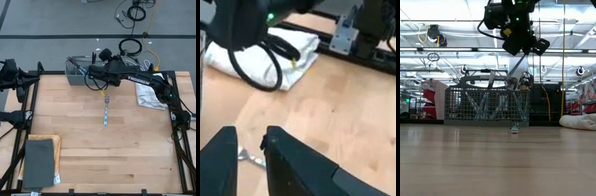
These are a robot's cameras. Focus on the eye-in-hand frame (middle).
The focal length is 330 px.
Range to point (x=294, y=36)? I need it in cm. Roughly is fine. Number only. 82
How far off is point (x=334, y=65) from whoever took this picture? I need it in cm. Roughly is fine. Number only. 85
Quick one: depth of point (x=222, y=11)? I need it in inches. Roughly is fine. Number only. 14
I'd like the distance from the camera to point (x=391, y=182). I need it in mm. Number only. 641
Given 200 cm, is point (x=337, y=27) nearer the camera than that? Yes.
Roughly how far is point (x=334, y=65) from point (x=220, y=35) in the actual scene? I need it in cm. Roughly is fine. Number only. 50
